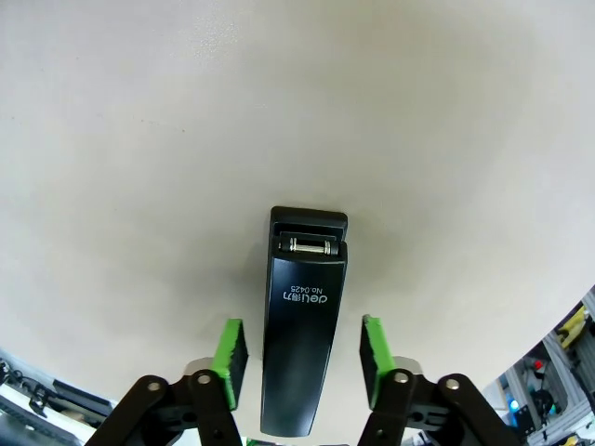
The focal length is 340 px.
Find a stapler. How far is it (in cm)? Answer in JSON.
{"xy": [301, 289], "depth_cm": 12.5}
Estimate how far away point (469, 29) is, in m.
0.096
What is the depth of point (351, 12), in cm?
9.8
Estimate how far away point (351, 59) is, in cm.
10.8
